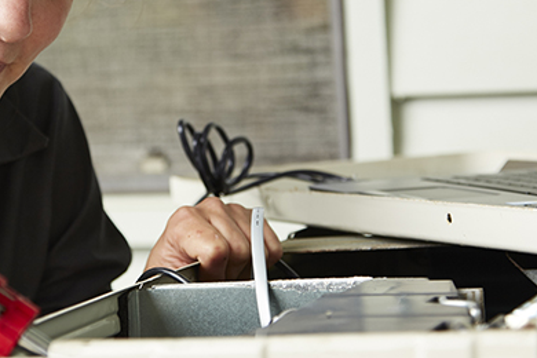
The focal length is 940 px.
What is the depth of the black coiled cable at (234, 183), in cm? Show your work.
Endpoints: (198, 200), (350, 178)
Actual size: about 15.6 cm
Size in the image = sqrt((350 - 198)^2 + (200 - 178)^2) = 154 px
Distance from the camera = focal length * actual size / size in the image = 940 * 15.6 / 154 = 95.2 cm
